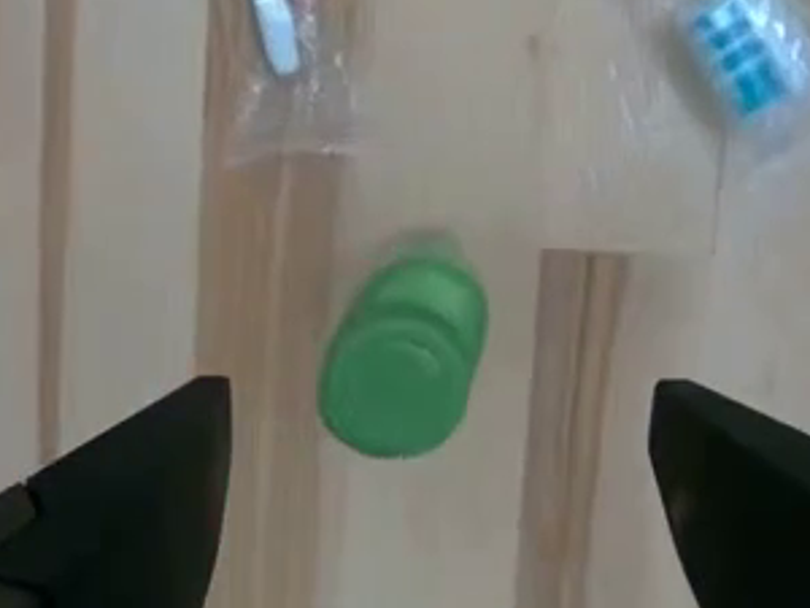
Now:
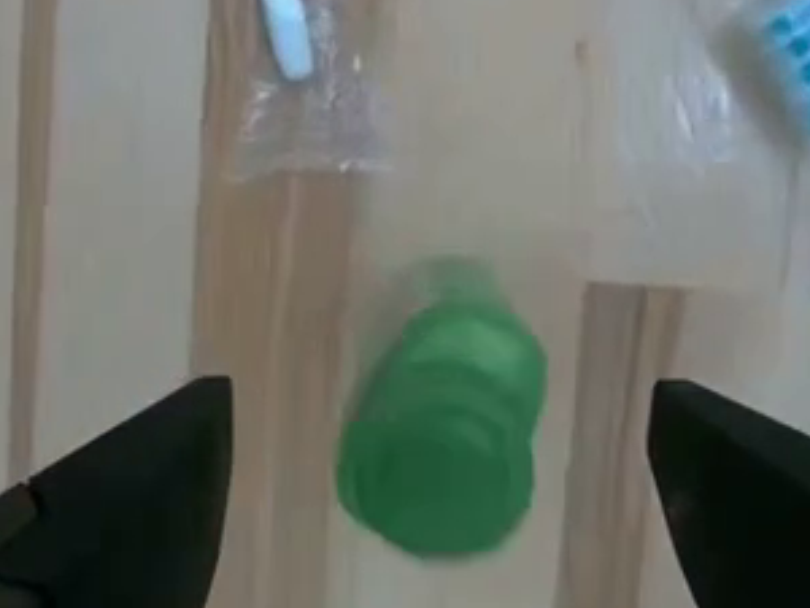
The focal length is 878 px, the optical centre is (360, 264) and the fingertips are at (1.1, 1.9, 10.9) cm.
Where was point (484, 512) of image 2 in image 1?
[433, 415]
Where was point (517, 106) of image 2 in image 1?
[478, 95]
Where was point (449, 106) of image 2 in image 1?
[419, 96]
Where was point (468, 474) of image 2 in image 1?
[424, 393]
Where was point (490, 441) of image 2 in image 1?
[440, 366]
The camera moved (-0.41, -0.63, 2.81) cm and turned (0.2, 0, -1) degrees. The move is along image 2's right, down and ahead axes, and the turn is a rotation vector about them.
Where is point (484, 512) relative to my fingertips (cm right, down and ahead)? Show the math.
Same point in image 1: (433, 415)
Lens distortion: small
Corrected for the turn = (433, 415) rotated by (-0.2, 0, 1) degrees = (430, 419)
Disparity in y = 419 − 512 = -93 px
Pixels from centre = 419 − 264 = 155 px
Depth = (focal length × move down − pixels from centre × move ahead) ÷ disparity = (878 × (-0.63) − 155 × 2.81) ÷ (-93) = (-553.14 − 435.55) ÷ (-93) = -988.69 ÷ (-93) = 10.6 cm
Right of the camera = (x − centre x) × depth ÷ focal length = (484 − 360) × 10.6 ÷ 878 = 1.5 cm
Down from the camera = (y − centre y) × depth ÷ focal length = (512 − 264) × 10.6 ÷ 878 = 3.0 cm
Offset = (right, down, depth) − fingertips = (1.5, 3.0, 10.6) − (1.1, 1.9, 10.9) = (0.4, 1.1, -0.3) cm
If I closed now, would that point be between the fingertips? yes
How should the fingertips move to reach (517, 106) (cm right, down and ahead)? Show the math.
Same point in image 1: (478, 95)
Lens distortion: small
Corrected for the turn = (478, 95) rotated by (-0.2, 0, 1) degrees = (481, 100)
Disparity in x = 481 − 517 = -36 px
Pixels from centre = 481 − 360 = 121 px
Depth = (focal length × move right − pixels from centre × move ahead) ÷ disparity = (878 × (-0.41) − 121 × 2.81) ÷ (-36) = (-359.98 − 340.01) ÷ (-36) = -699.99 ÷ (-36) = 19.4 cm
Right of the camera = (x − centre x) × depth ÷ focal length = (517 − 360) × 19.4 ÷ 878 = 3.5 cm
Down from the camera = (y − centre y) × depth ÷ focal length = (106 − 264) × 19.4 ÷ 878 = -3.5 cm
Offset = (right, down, depth) − fingertips = (3.5, -3.5, 19.4) − (1.1, 1.9, 10.9) = (2.4, -5.4, 8.5) cm
If I closed now, would that point be between the fingertips? no
